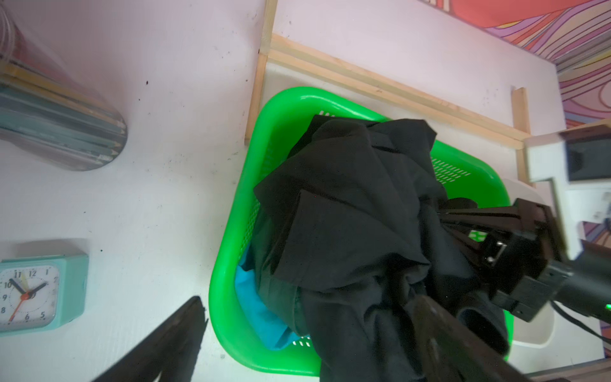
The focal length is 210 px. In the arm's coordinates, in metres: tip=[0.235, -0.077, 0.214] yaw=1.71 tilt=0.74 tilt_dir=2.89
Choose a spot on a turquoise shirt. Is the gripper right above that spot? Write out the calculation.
Turquoise shirt: pixel (261, 307)
Where the gripper would land: (272, 275)
Offset right in the image: about -0.004 m
Offset up in the image: about -0.029 m
Image right, in the arm's axes = (cos(yaw), sin(yaw)) = (cos(1.71), sin(1.71)) = (-0.139, 0.990)
Image up, in the arm's axes = (-sin(yaw), cos(yaw)) = (-0.990, -0.139)
Move = offset right * image right + offset up * image up = -0.004 * (-0.139, 0.990) + (-0.029) * (-0.990, -0.139) = (0.029, 0.000) m
New position = tip + move = (0.235, -0.077) + (0.029, 0.000) = (0.264, -0.077) m
Distance to move = sqrt(0.029^2 + 0.000^2) = 0.029 m
Lined up (within 0.02 m)? 0.029 >= 0.02, so no
